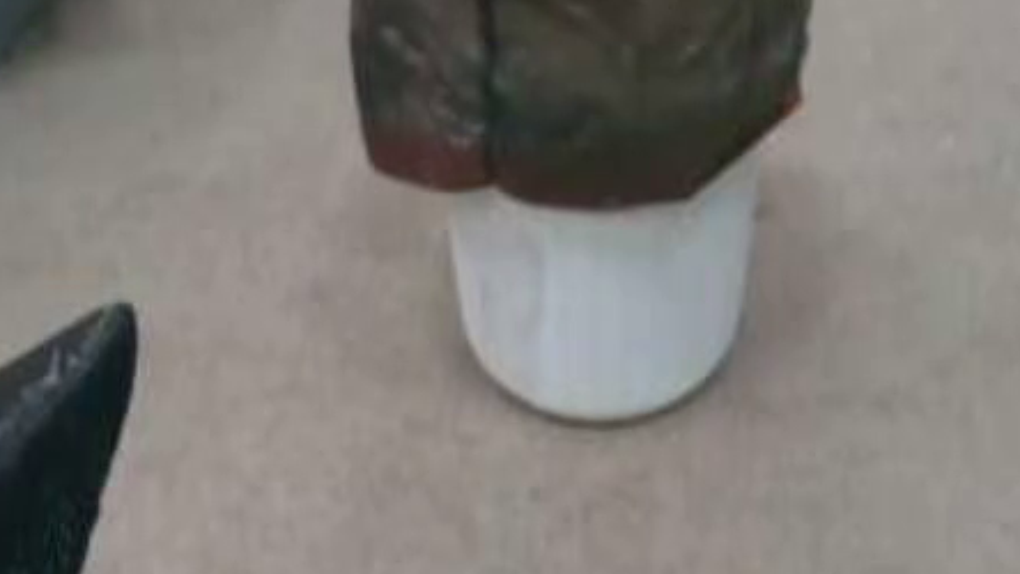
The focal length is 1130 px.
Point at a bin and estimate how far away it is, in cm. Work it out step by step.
Position in the image: (591, 86)
Opposite edges: (353, 73), (800, 100)
Size in pixels = √((800 − 353)² + (100 − 73)²) = 448 px
True size ≈ 25.3 cm
Depth = focal length × true size ÷ size in pixels = 1130 × 25.3 ÷ 448 = 63.8 cm
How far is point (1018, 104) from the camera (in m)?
0.93
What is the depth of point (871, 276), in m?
0.79
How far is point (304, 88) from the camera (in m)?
1.02
